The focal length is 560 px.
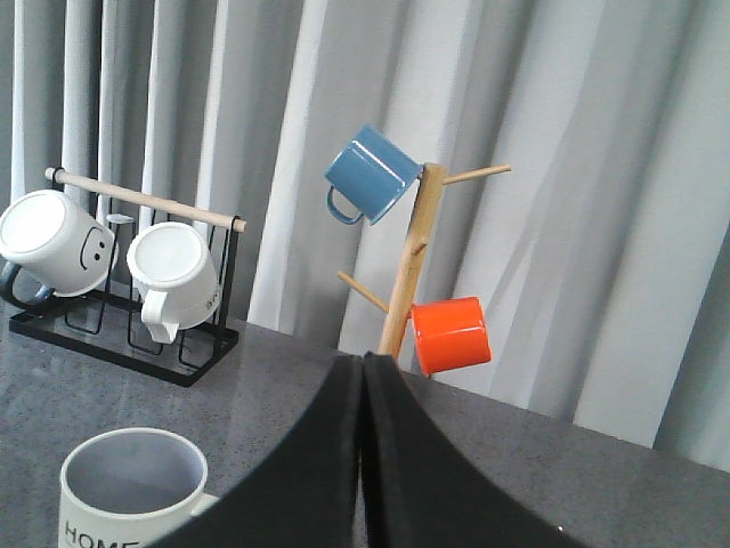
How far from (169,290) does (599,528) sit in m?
0.465

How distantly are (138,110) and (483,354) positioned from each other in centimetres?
56.0

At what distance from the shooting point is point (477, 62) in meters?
0.638

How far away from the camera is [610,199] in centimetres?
64.9

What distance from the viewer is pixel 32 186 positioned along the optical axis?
84.0 centimetres

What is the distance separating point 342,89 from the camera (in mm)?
698

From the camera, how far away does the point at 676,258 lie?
62.0cm

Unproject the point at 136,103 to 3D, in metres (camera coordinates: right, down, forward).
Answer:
(-0.306, -0.214, 0.771)

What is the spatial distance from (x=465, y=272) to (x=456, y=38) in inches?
10.71

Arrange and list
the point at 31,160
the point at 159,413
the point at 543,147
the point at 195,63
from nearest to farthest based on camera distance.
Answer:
the point at 159,413 < the point at 543,147 < the point at 195,63 < the point at 31,160

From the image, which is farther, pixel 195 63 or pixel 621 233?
pixel 195 63

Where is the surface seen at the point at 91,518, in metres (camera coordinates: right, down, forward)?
(-0.145, 0.139, 0.305)

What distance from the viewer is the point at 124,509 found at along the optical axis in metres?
0.387

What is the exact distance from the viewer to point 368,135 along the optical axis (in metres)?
0.516

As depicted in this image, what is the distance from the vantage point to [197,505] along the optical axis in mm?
339

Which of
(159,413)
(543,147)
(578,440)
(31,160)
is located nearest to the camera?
(159,413)

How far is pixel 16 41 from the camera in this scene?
0.770m

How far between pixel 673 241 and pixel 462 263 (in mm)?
234

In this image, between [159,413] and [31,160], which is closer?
[159,413]

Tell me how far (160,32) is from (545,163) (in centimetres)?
49.6

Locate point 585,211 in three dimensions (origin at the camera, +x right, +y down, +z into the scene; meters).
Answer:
(0.255, -0.056, 0.642)

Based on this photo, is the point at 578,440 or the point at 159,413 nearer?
the point at 159,413

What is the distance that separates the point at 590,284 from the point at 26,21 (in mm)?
808
